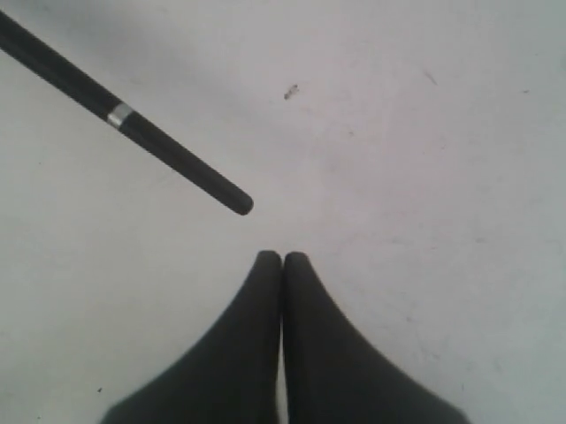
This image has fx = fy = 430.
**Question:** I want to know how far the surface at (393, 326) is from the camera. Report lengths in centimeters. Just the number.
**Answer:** 22

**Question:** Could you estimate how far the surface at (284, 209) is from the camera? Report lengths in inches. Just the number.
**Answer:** 8

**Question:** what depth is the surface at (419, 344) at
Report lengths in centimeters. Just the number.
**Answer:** 23

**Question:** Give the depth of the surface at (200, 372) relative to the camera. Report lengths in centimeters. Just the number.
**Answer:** 7

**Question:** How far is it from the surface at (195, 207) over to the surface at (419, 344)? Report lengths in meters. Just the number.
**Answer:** 0.13

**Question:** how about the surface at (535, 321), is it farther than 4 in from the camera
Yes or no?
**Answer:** Yes.

